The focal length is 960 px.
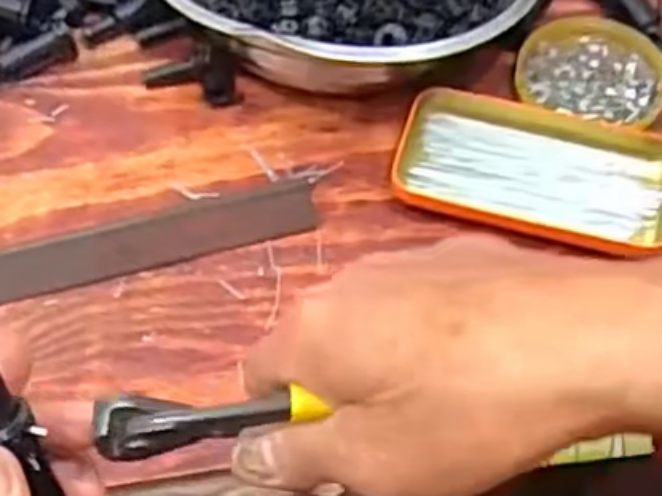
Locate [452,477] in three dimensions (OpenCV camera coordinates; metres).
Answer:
(0.029, 0.057, 0.233)

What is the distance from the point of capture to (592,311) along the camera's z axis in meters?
0.218

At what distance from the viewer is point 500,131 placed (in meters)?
0.547

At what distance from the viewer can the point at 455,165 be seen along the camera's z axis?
53.7 cm

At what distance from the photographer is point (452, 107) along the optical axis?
0.548 m

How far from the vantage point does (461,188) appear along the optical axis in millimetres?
529

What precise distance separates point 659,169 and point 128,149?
11.49 inches

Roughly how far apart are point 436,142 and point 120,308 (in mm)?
197

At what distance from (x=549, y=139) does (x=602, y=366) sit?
1.150 ft

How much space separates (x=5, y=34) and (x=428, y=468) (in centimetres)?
44.6

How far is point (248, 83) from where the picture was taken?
56.9 cm

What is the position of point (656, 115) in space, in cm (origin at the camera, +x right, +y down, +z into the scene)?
(18.1, -7.3, 55.7)

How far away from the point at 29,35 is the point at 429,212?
26.5 cm

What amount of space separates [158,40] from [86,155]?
90 mm

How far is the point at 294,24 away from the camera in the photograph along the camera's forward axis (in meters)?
0.568

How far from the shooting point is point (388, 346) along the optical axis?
239 millimetres

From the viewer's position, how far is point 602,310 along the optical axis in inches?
8.56

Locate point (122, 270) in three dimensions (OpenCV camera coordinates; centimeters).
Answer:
(-11.0, 1.2, 49.5)
